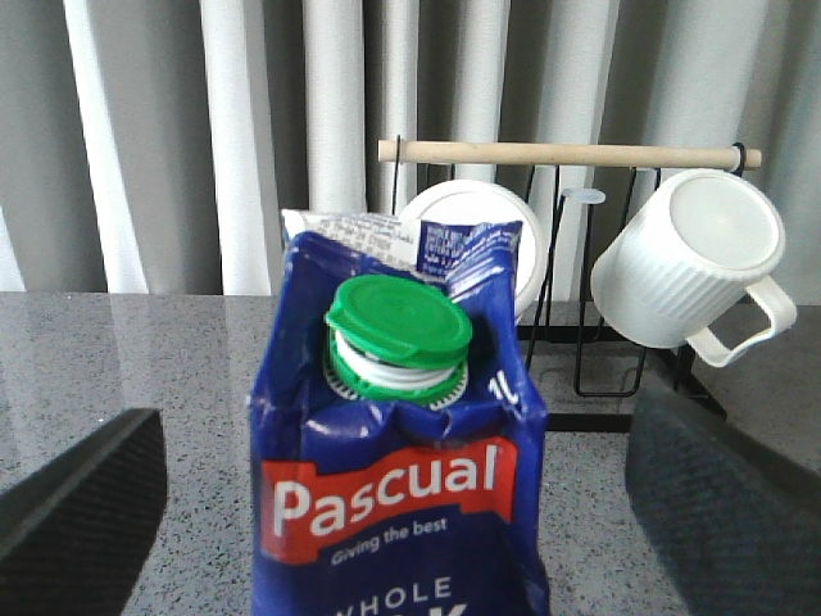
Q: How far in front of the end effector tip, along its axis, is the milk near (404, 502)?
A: 0.7 cm
